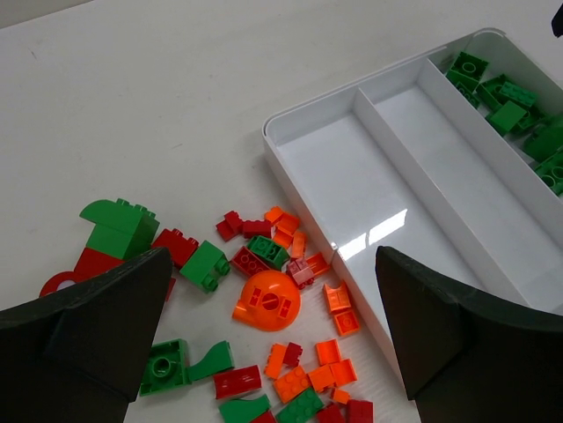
Input: Starting a slow upward pan at the bottom of the picture, which would a viewer see before the other: the green lego seen at <164, 372> or the small green square brick seen at <503, 119>?
Output: the green lego
Input: To make the green lego seen at <164, 372>'s bounding box enclose the small green square brick seen at <503, 119> as well, do you extend it on the left or right side?
Output: right
Input: Which direction, right or left in the image, do you nudge the small green square brick seen at <503, 119> to move it nearer the green lego seen at <164, 372>?
Output: left
